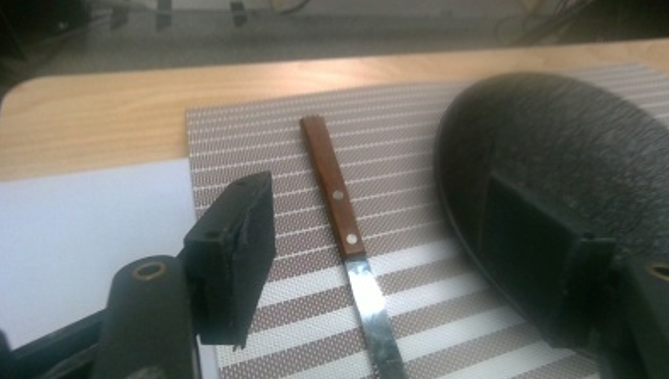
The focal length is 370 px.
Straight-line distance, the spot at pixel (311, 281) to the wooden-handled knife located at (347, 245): 27 mm.
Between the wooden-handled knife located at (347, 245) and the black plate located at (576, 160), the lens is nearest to the wooden-handled knife.
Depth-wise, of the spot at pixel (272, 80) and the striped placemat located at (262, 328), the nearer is the striped placemat located at (262, 328).
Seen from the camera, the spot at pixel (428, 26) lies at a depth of 1592 mm.
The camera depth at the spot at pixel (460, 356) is 188 mm.
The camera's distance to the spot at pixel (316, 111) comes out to 269 mm.
